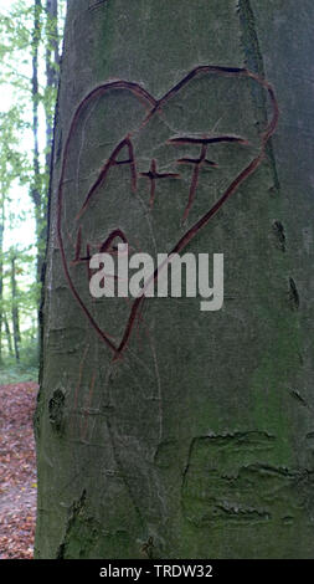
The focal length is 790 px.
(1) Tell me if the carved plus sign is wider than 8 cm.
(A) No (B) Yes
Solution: (A) No
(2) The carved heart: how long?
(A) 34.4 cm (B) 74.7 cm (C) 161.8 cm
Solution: (A) 34.4 cm
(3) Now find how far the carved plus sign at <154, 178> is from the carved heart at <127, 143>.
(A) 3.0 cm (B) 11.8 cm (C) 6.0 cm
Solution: (C) 6.0 cm
